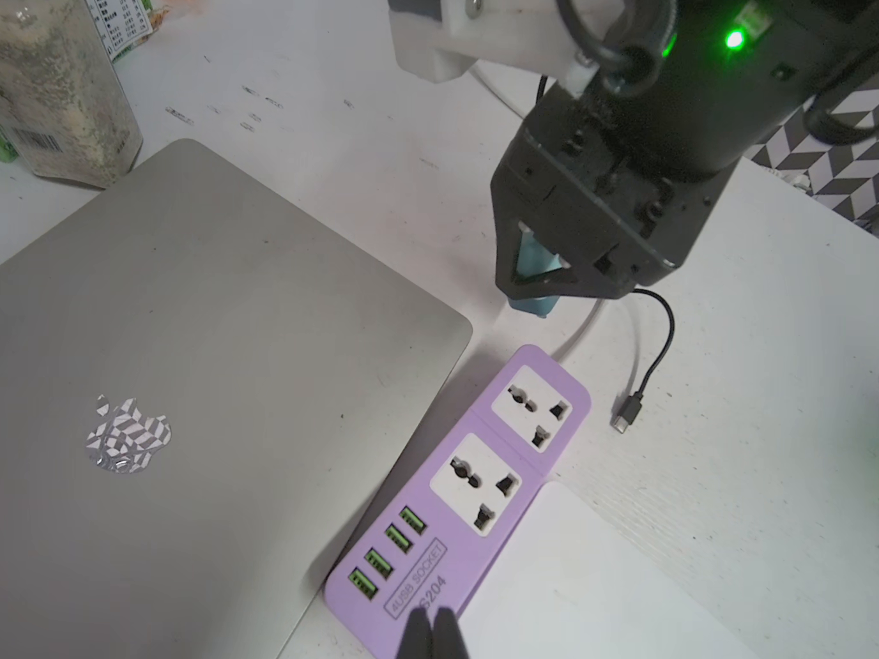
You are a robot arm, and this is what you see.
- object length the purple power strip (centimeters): 14.6
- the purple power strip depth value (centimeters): 17.8
